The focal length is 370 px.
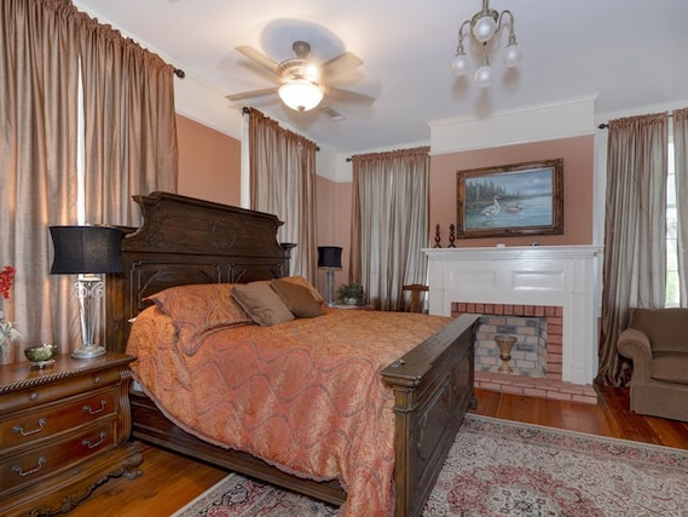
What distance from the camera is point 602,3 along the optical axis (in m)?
2.43

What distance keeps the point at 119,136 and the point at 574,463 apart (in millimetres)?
3899

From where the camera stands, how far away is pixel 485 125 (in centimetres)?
437

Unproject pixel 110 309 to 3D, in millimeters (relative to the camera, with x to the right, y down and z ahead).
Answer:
(-1602, 348, 2581)

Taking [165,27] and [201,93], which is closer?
[165,27]

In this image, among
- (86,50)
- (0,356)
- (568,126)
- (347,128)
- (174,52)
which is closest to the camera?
(0,356)

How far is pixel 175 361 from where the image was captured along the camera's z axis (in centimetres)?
228

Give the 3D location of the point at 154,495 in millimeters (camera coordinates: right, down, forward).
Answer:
(-1050, 1311, 2075)

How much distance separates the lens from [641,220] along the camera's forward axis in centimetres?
398

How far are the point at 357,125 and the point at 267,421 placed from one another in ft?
12.3

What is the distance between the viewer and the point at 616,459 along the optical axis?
2461 mm

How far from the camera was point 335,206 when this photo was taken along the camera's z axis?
19.0ft

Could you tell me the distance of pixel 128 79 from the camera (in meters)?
2.83

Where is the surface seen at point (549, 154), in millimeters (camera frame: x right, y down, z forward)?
(2274, -1150, 4060)

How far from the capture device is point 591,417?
10.5 feet

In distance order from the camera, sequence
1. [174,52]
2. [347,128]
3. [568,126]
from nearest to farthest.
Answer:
[174,52] → [568,126] → [347,128]

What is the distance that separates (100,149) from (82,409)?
5.62 feet

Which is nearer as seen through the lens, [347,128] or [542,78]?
[542,78]

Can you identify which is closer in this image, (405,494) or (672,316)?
(405,494)

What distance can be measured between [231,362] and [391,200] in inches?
146

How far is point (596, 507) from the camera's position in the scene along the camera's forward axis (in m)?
1.98

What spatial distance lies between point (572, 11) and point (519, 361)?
133 inches

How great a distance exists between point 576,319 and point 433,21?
3.12 metres
